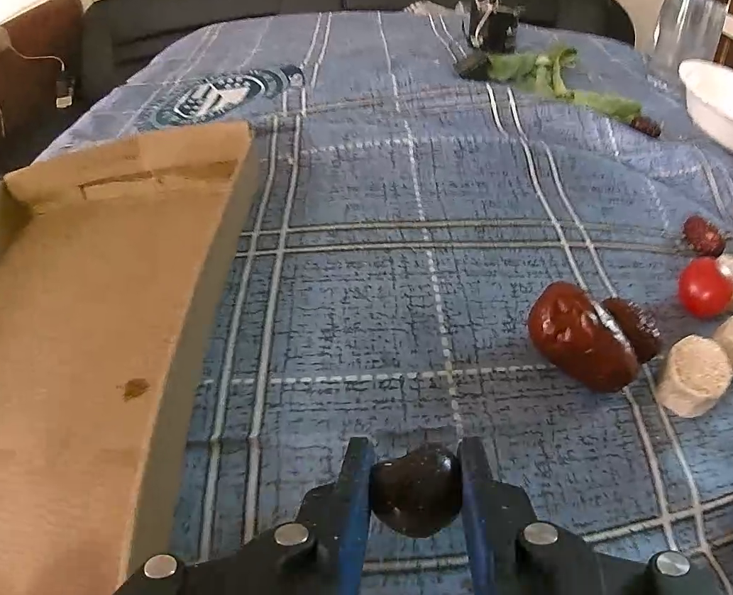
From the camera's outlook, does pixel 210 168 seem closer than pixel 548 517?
No

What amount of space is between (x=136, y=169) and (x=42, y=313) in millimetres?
102

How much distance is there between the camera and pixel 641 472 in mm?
123

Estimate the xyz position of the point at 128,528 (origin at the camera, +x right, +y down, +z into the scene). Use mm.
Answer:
(-61, 55, 86)

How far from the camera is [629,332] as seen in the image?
148mm

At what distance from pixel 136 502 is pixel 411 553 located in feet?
0.26

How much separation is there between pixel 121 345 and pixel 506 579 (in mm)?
168

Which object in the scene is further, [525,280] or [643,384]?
[525,280]

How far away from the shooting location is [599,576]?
56mm

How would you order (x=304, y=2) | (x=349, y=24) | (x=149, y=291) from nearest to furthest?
(x=149, y=291)
(x=349, y=24)
(x=304, y=2)

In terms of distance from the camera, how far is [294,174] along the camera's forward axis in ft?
0.82

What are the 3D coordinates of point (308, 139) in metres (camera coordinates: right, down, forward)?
(-0.038, -0.100, 0.261)

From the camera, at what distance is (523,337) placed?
6.58 inches

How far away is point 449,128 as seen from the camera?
267mm

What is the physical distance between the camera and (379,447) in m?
0.14

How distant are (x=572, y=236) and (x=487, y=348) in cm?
9.2

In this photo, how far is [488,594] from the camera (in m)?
0.06

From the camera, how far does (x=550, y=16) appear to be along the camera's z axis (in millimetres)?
1029

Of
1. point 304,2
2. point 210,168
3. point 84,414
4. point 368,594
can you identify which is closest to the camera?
point 368,594

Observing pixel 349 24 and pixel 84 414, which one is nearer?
pixel 84 414

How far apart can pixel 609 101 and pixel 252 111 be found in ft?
0.98

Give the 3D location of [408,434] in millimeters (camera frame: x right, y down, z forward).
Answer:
(14, 46, 141)

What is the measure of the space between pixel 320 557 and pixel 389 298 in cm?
12.3
